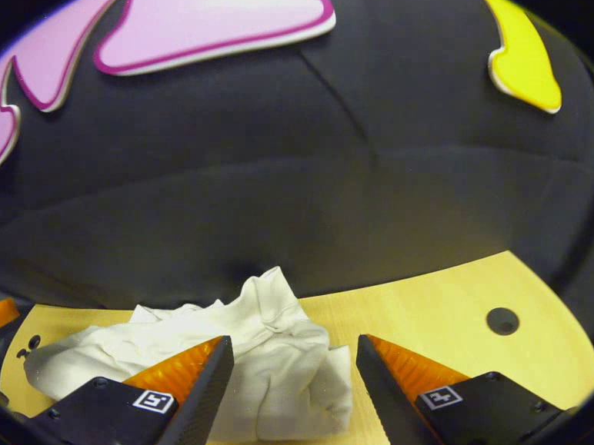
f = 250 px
Give me the depth of pixel (313, 214).

roughly 21.7cm

How far off is pixel (331, 112) from whoever took this picture?

roughly 15.7cm

Pixel (372, 195) or pixel (175, 330): which one is farther away from the camera?

pixel (175, 330)

I want to know how far pixel (265, 334) is from the camera.

roughly 25.6cm

Find the real distance, not the image one, between pixel (313, 214) and pixel (455, 228).

roughly 18.3cm

From the camera, how far is pixel (455, 228)?

roughly 25.6cm

